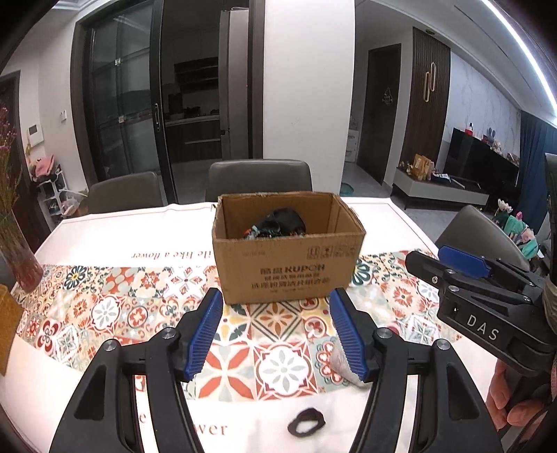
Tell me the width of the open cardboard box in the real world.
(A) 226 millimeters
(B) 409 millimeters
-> (A) 226 millimeters
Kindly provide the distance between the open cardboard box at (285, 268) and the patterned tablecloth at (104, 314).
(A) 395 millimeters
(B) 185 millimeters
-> (A) 395 millimeters
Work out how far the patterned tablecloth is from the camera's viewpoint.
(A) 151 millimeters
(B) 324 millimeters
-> (B) 324 millimeters
